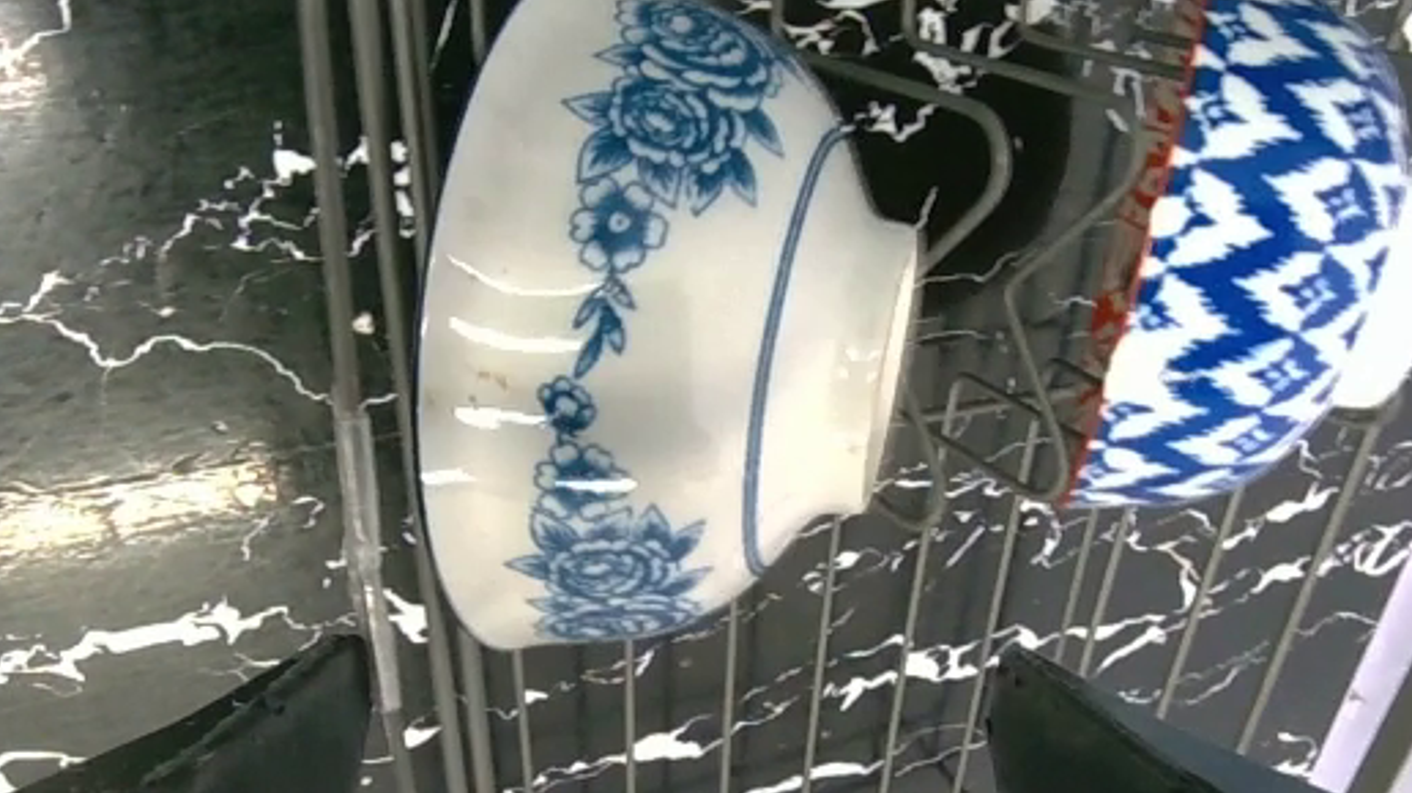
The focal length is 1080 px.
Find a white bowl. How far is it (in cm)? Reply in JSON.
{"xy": [666, 310], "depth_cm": 14.0}
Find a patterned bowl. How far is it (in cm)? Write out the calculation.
Location: (1257, 228)
Opposite edges: (1213, 494), (1346, 23)
Size in the image = sqrt((1346 - 1213)**2 + (494 - 23)**2) = 489 px
Actual size ~ 8.8 cm
Depth = focal length * actual size / size in the image = 1080 * 8.8 / 489 = 19.4 cm
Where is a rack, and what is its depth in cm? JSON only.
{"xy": [740, 717], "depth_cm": 34.9}
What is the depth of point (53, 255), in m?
0.21
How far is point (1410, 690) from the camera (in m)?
0.48
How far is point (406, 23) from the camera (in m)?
0.21
